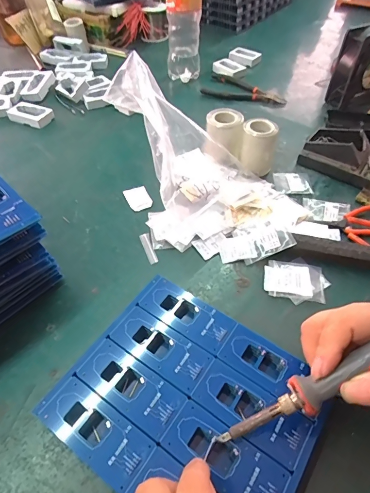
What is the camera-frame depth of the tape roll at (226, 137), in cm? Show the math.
Opposite edges: (224, 108), (224, 164)
True size across the line of sight ~ 8.1 cm
Size in pixels = 164 - 108 = 56 px
Focal length ~ 340 px
Depth = focal length * true size / size in pixels = 340 * 8.1 / 56 = 49.2 cm
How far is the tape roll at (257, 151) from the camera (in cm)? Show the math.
Opposite edges: (265, 118), (255, 174)
True size across the line of sight ~ 8.1 cm
Size in pixels = sqrt((265 - 255)**2 + (174 - 118)**2) = 57 px
Depth = focal length * true size / size in pixels = 340 * 8.1 / 57 = 48.3 cm
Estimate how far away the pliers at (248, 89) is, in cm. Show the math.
Opposite edges: (203, 88), (282, 106)
True size across the line of sight ~ 15.2 cm
Size in pixels = sqrt((282 - 203)**2 + (106 - 88)**2) = 81 px
Depth = focal length * true size / size in pixels = 340 * 15.2 / 81 = 63.8 cm
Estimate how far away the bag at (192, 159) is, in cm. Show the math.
Opposite edges: (112, 78), (293, 245)
True size across the line of sight ~ 29.9 cm
Size in pixels = sqrt((293 - 112)**2 + (245 - 78)**2) = 246 px
Depth = focal length * true size / size in pixels = 340 * 29.9 / 246 = 41.3 cm
